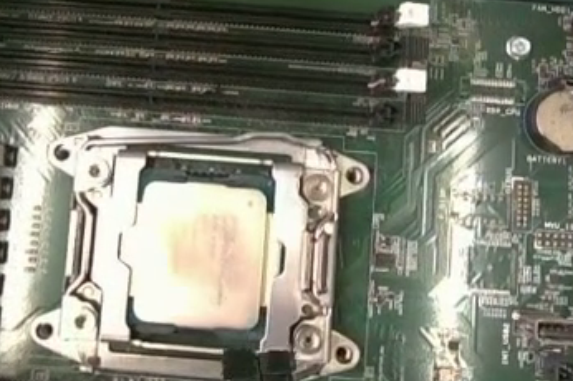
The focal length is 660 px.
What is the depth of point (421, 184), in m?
0.21
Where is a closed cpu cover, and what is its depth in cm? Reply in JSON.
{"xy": [310, 249], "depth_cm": 20.2}
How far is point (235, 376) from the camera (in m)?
0.14
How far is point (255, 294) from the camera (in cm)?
19.9
